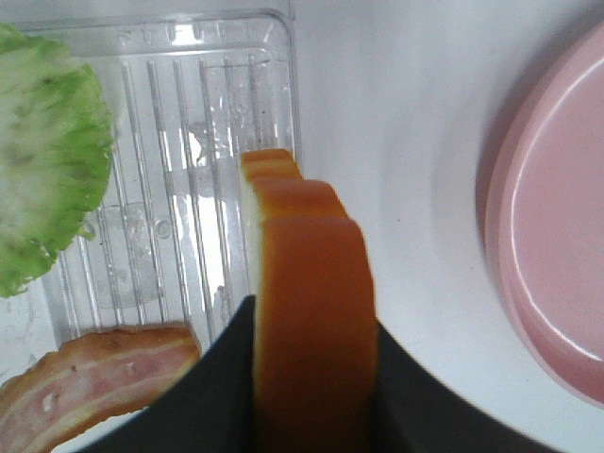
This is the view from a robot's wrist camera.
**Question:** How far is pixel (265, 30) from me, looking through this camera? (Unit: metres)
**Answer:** 0.209 m.

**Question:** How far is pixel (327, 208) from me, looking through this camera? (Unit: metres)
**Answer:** 0.098 m.

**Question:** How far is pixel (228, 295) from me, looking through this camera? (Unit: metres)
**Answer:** 0.236 m.

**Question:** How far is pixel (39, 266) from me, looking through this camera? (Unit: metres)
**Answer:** 0.201 m.

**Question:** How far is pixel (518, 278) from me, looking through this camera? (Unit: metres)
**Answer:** 0.237 m.

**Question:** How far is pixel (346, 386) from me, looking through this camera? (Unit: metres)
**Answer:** 0.075 m.

